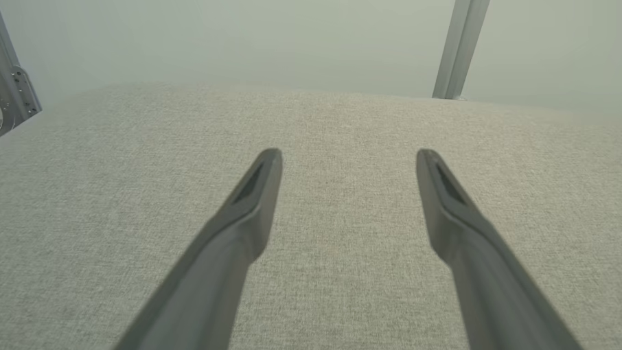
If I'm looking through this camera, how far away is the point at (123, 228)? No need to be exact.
24cm

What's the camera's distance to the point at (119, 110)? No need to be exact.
37cm

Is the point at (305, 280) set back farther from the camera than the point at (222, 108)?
nope

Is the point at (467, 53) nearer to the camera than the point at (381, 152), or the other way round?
the point at (381, 152)

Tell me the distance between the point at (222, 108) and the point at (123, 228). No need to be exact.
18cm

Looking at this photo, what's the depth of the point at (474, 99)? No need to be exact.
72cm

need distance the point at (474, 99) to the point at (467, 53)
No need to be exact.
12cm

